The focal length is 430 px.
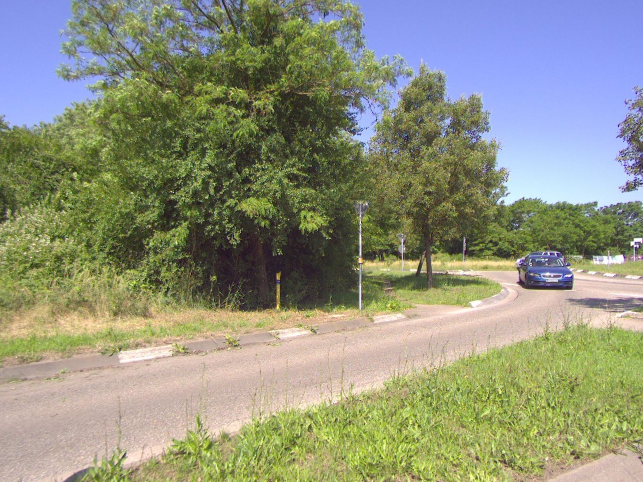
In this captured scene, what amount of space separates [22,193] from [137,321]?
9.57 metres

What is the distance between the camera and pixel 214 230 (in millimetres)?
10576

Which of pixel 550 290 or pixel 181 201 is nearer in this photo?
pixel 181 201

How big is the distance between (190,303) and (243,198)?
10.3ft

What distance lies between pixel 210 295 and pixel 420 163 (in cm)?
894

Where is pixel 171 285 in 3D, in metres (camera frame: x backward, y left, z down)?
(-12.04, 4.28, 1.21)

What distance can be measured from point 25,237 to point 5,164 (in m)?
5.52

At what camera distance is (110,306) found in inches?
356

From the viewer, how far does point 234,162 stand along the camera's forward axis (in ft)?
36.9

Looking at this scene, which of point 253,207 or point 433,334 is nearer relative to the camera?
point 433,334

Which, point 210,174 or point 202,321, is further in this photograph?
point 210,174

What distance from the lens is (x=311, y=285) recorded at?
16.7 metres

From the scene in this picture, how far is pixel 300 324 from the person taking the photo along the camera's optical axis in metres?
9.00

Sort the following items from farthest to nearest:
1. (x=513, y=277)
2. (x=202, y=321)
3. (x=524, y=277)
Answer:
(x=513, y=277) > (x=524, y=277) > (x=202, y=321)

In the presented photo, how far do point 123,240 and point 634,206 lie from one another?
311 feet

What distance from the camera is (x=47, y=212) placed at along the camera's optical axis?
1329 cm

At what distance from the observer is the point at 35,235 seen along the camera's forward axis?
12.6 metres

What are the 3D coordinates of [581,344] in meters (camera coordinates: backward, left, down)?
(-5.97, -3.38, 1.30)

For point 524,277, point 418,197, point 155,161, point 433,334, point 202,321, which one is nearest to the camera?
point 433,334

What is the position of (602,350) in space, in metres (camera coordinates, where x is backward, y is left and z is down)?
(-5.73, -3.50, 1.32)

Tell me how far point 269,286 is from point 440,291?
22.0ft

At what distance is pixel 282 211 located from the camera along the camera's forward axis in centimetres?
1077

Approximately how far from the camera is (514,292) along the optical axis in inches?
673
